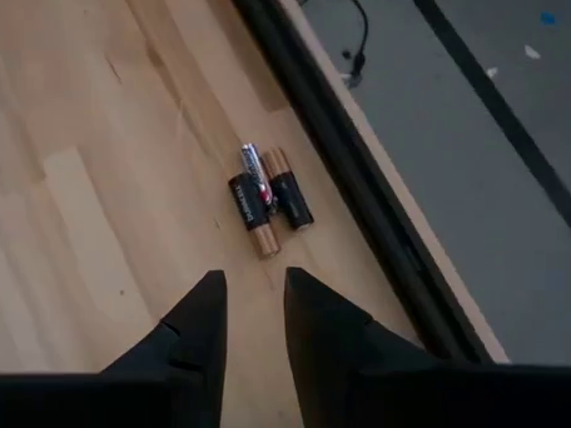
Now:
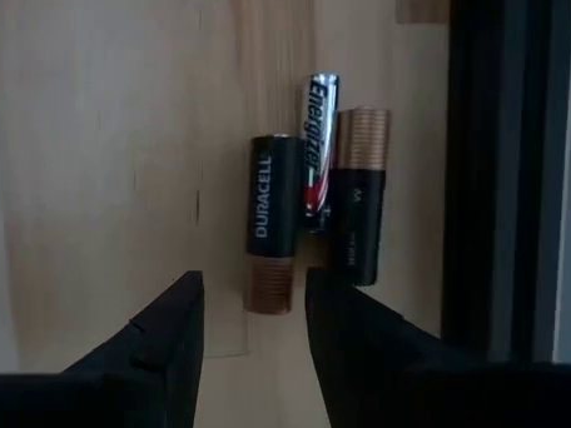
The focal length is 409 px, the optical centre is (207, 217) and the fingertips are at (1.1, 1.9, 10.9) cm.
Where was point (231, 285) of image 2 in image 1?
[247, 250]
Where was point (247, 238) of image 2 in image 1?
[245, 224]
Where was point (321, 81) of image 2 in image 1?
[246, 147]
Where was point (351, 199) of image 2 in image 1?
[282, 188]
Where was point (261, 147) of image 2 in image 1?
[233, 182]
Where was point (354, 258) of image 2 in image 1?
[297, 212]
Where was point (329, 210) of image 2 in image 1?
[276, 198]
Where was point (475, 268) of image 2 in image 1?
[355, 194]
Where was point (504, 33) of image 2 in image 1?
[311, 101]
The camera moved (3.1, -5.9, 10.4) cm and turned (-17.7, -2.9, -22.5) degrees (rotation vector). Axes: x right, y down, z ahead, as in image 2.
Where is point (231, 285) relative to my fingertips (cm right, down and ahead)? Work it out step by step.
Match in image 1: (247, 250)
Lens distortion: small
Corrected for the turn = (247, 250) rotated by (17.7, 2.9, 22.5) degrees = (277, 143)
Parallax in y = 143 - 285 = -142 px
Pixels from centre = 143 - 217 = -74 px
Depth = (focal length * move down - pixels from centre * move ahead) / parallax = (409 * (-5.9) - (-74) * 10.4) / (-142) = (-2413.1 - (-769.6)) / (-142) = -1643.5 / (-142) = 11.6 cm
Right of the camera = (x - centre x) * depth / focal length = (231 - 207) * 11.6 / 409 = 0.7 cm
Down from the camera = (y - centre y) * depth / focal length = (285 - 217) * 11.6 / 409 = 1.9 cm
Offset = (right, down, depth) - fingertips = (0.7, 1.9, 11.6) - (1.1, 1.9, 10.9) = (-0.4, 0.0, 0.7) cm
Between the fingers? maybe
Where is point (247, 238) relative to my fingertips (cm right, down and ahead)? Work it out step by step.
Match in image 1: (245, 224)
Lens distortion: small
Corrected for the turn = (245, 224) rotated by (17.7, 2.9, 22.5) degrees = (287, 116)
Parallax in y = 116 - 238 = -122 px
Pixels from centre = 116 - 217 = -101 px
Depth = (focal length * move down - pixels from centre * move ahead) / parallax = (409 * (-5.9) - (-101) * 10.4) / (-122) = (-2413.1 - (-1050.4)) / (-122) = -1362.7 / (-122) = 11.2 cm
Right of the camera = (x - centre x) * depth / focal length = (247 - 207) * 11.2 / 409 = 1.1 cm
Down from the camera = (y - centre y) * depth / focal length = (238 - 217) * 11.2 / 409 = 0.6 cm
Offset = (right, down, depth) - fingertips = (1.1, 0.6, 11.2) - (1.1, 1.9, 10.9) = (0.0, -1.3, 0.3) cm
Between the fingers? maybe
